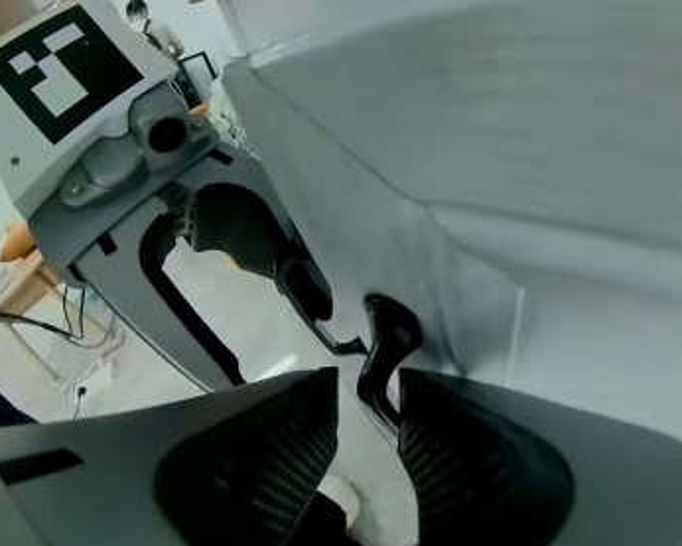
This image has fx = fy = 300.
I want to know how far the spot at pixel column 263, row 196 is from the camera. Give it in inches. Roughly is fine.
That's 6 inches.
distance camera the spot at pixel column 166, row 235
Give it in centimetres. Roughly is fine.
Its depth is about 14 centimetres.
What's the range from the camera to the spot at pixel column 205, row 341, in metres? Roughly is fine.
Approximately 0.13 metres.
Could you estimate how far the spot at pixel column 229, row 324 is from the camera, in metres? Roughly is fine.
I'd estimate 1.01 metres.
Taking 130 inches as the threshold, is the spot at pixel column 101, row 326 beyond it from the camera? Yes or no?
No.
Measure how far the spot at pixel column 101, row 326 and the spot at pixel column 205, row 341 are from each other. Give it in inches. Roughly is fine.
They're about 67 inches apart.
